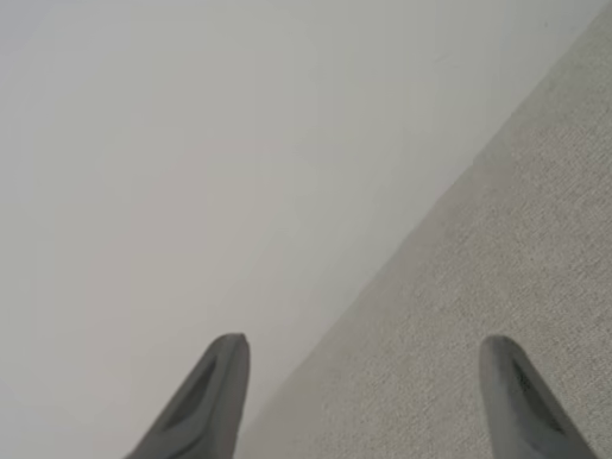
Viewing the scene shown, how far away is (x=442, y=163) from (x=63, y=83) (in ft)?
1.275

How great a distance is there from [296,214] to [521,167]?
368mm

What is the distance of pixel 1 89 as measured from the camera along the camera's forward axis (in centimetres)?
62.5

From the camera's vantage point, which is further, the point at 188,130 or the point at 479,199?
the point at 188,130

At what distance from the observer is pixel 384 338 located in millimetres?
362

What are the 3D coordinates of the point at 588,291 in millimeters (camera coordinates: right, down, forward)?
(109, 24, 216)

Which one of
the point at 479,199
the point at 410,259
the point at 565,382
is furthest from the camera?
the point at 410,259

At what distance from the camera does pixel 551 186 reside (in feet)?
0.917

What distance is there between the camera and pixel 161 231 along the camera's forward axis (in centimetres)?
69.4

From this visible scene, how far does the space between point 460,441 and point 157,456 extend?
19.0 cm

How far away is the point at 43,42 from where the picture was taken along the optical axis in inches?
23.60

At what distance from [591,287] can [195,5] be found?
47.0cm

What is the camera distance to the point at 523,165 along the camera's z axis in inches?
12.71

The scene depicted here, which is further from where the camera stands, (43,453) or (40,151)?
(43,453)

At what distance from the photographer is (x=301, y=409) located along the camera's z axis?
0.434 metres

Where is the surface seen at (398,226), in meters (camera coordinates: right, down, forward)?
(0.105, -0.003, 0.662)

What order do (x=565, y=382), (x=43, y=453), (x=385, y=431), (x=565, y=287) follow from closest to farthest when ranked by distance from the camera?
1. (x=565, y=382)
2. (x=565, y=287)
3. (x=385, y=431)
4. (x=43, y=453)

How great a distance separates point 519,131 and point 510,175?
1.71 inches

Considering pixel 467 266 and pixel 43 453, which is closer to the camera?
pixel 467 266

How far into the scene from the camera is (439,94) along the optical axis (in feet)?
1.936

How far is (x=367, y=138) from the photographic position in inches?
24.38

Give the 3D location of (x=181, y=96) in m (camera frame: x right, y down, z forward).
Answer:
(-0.122, -0.130, 0.615)

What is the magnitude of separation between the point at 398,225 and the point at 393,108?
13.2 centimetres
